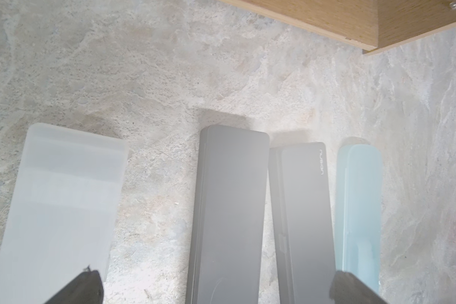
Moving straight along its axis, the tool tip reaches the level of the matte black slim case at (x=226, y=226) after 10.7 centimeters.
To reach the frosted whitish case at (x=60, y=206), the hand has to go left.
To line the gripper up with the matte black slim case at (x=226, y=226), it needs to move 0.6 centimeters right.
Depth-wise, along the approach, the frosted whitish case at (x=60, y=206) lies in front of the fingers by 7.1 centimeters.
